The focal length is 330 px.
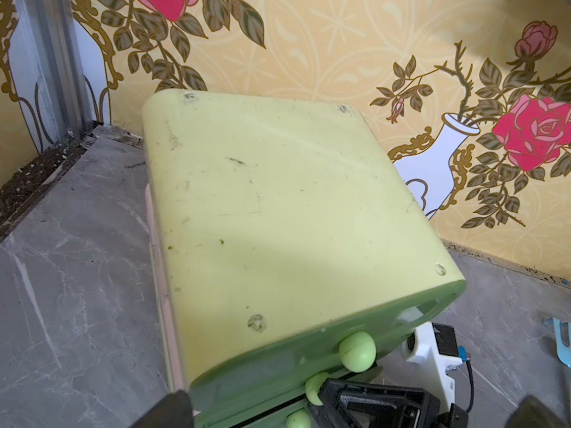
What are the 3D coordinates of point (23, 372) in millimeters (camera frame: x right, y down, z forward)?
(-227, 133, 338)

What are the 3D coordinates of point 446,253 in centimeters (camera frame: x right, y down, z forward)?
(12.3, 2.8, 23.5)

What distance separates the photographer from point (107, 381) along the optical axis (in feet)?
1.131

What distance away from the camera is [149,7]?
0.449 meters

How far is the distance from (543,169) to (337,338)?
49.7 cm

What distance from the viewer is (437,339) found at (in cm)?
25.9

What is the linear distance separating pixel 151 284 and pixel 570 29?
1.894ft

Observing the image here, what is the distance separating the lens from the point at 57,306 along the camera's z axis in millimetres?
379

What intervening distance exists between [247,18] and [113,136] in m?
0.267

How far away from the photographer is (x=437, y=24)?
0.387 meters

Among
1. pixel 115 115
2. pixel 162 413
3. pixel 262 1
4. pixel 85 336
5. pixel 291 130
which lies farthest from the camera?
pixel 115 115

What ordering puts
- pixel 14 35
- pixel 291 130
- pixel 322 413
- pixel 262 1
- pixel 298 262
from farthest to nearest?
pixel 14 35 → pixel 262 1 → pixel 291 130 → pixel 322 413 → pixel 298 262

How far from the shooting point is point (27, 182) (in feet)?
1.648

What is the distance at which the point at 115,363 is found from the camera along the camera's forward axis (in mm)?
355

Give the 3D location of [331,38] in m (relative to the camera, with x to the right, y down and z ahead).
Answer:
(0.062, -0.208, 0.425)

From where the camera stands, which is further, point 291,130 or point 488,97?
point 488,97

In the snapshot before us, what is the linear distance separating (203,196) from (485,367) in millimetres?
462

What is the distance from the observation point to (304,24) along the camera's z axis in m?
0.422

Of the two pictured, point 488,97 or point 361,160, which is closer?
point 361,160

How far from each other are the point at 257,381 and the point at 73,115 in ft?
1.664

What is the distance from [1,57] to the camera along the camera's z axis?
0.440 meters

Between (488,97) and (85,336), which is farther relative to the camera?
(488,97)

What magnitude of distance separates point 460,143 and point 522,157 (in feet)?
0.351
